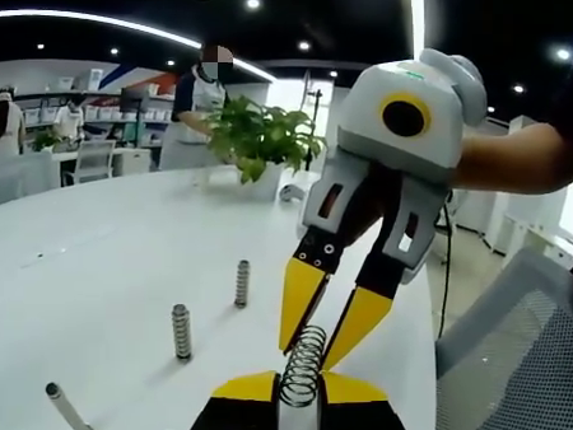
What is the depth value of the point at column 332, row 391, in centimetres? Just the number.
7.8
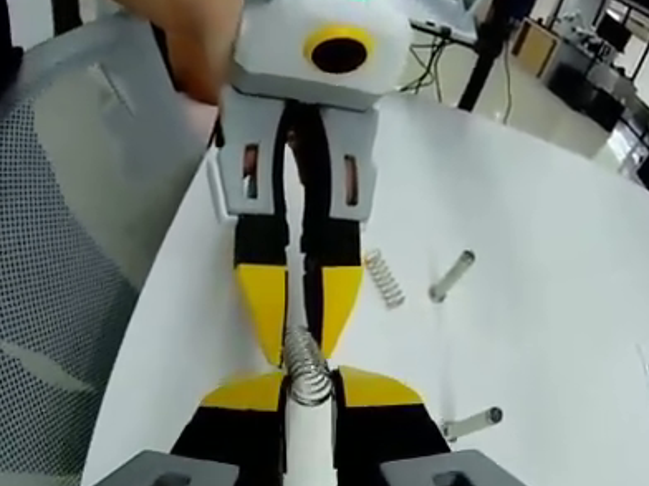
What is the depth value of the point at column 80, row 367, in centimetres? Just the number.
19.2
